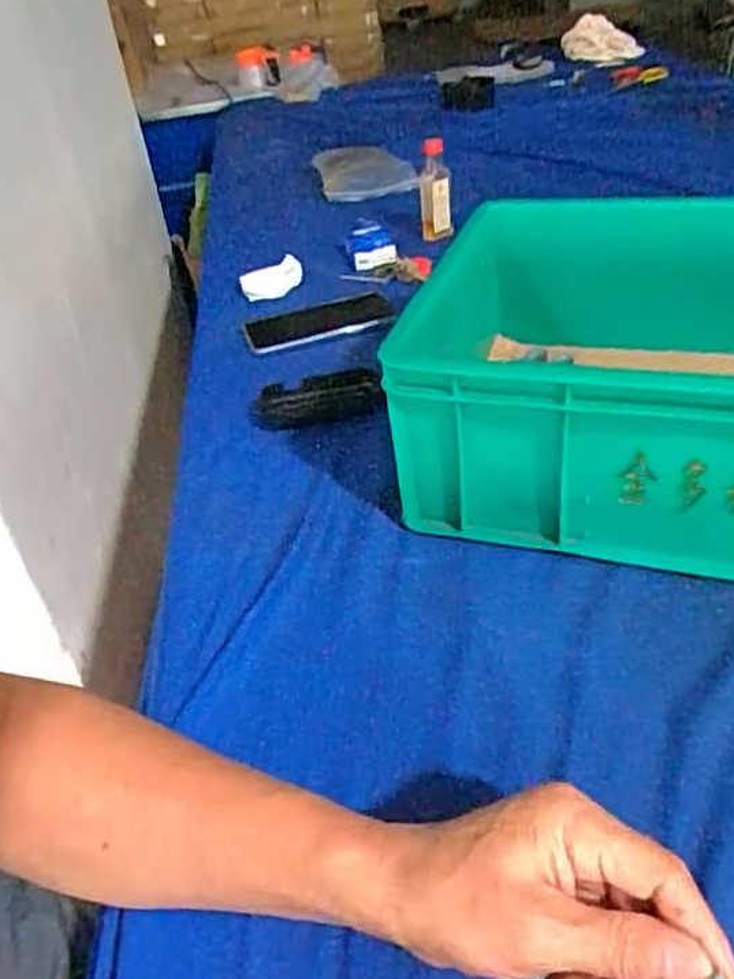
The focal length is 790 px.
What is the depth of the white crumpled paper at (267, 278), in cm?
97.5
